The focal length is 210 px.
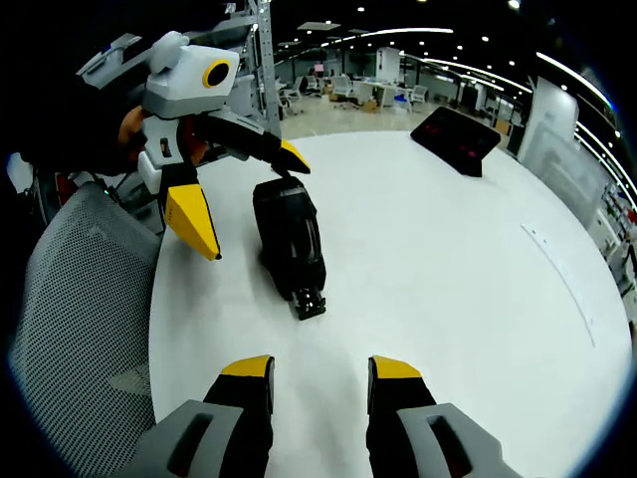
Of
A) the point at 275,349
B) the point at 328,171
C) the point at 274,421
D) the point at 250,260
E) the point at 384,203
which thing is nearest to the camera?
the point at 274,421

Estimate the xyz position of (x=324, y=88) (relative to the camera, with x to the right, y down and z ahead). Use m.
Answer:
(0.082, -3.904, 3.901)

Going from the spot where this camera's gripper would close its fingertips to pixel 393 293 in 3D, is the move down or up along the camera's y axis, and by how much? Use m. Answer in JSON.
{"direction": "up", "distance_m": 0.023}

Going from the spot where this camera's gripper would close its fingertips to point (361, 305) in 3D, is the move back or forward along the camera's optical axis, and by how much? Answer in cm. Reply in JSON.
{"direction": "forward", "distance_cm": 5.9}

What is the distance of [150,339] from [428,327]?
280 millimetres

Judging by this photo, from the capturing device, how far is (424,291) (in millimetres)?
186

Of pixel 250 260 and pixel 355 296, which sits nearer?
pixel 355 296

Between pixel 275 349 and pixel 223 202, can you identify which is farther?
pixel 223 202

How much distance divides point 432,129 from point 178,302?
0.64 metres

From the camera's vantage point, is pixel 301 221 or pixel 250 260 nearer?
pixel 301 221

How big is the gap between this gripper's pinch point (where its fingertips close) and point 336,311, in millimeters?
58

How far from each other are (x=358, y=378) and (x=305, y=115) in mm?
3968

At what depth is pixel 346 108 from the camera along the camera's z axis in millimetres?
3404

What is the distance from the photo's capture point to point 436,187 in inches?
12.38

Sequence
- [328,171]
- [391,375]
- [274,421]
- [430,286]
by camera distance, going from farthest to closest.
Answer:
[328,171] > [430,286] > [274,421] > [391,375]

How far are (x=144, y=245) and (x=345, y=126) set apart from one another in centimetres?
301.1

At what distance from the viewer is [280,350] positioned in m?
0.16

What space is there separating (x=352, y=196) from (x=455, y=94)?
611.7cm

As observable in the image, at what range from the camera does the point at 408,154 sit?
0.41 m

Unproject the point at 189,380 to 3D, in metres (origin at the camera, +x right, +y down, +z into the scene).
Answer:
(-0.117, 0.114, 0.134)

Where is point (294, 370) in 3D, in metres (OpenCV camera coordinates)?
(-0.021, 0.093, 0.146)

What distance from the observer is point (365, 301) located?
18.7 cm

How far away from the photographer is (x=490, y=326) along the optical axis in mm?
150

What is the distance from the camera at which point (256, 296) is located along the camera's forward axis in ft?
0.64

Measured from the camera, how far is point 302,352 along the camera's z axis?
0.16 m

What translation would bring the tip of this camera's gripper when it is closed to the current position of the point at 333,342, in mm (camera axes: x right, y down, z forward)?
(6, 12, 37)
